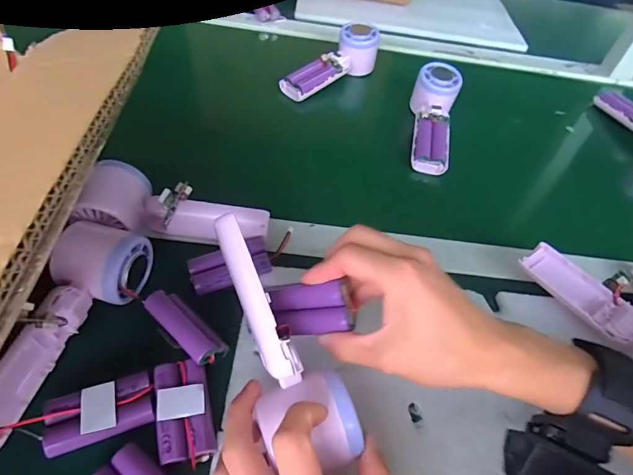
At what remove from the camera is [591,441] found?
25.2cm

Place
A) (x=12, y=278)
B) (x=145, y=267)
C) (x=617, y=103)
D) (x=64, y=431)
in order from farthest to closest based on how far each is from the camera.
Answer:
1. (x=617, y=103)
2. (x=145, y=267)
3. (x=64, y=431)
4. (x=12, y=278)

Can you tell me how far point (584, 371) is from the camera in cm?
24.4

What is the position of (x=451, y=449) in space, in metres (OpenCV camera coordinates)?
(0.096, 0.151, 0.306)

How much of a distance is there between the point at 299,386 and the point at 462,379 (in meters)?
0.10

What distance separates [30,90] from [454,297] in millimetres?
294

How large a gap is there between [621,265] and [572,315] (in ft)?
0.38

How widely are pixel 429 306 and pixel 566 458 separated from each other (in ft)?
0.39

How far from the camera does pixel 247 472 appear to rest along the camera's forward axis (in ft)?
0.73

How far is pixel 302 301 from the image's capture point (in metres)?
0.29

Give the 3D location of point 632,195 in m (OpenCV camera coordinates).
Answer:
(0.447, -0.060, 0.609)

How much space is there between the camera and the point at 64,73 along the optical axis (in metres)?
0.29

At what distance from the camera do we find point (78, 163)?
0.17 meters

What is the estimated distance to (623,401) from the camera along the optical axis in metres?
0.24

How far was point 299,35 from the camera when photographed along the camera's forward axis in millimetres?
701

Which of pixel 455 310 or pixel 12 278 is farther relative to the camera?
pixel 455 310

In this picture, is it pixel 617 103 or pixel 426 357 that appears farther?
pixel 617 103

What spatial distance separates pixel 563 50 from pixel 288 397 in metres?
1.10

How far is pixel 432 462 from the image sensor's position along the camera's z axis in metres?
0.30

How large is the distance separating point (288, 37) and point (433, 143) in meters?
0.34

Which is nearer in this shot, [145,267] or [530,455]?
[530,455]

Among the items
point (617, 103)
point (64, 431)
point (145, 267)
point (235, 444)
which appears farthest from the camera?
point (617, 103)

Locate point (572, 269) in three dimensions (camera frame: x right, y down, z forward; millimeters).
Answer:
(236, 30, 397)
